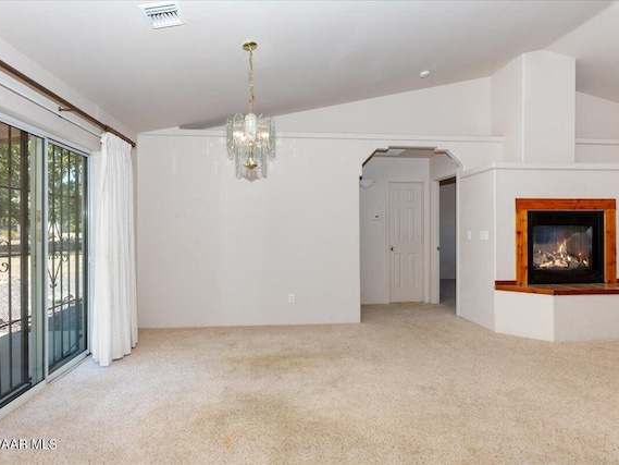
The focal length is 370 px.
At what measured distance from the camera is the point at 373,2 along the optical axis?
9.08 ft

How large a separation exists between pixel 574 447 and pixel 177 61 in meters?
3.83

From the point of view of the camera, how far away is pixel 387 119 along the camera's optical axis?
17.4ft

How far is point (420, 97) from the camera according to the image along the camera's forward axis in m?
5.36

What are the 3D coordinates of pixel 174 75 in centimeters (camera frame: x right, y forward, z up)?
(-120, 326, 140)

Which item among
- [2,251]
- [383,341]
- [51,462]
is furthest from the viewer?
[383,341]

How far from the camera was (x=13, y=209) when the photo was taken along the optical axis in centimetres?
266

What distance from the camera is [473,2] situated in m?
3.07

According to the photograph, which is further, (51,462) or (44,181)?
(44,181)

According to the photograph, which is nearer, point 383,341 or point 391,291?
point 383,341

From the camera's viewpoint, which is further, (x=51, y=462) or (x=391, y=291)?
(x=391, y=291)

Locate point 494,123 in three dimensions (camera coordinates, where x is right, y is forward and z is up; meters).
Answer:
(2.64, 5.41, 1.56)

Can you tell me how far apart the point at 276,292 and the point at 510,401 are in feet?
9.65

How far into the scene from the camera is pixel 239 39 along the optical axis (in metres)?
2.87

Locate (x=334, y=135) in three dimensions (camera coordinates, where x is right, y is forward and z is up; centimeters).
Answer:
(33, 500, 130)

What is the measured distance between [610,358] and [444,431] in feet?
8.13

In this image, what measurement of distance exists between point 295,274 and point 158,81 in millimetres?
2823

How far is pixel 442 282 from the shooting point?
890cm

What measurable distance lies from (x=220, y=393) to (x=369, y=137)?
3.70 meters

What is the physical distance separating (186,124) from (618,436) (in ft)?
16.5

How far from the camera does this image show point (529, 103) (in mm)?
4787

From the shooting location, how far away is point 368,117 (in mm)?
5290

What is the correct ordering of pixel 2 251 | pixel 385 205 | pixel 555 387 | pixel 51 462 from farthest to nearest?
pixel 385 205, pixel 555 387, pixel 2 251, pixel 51 462
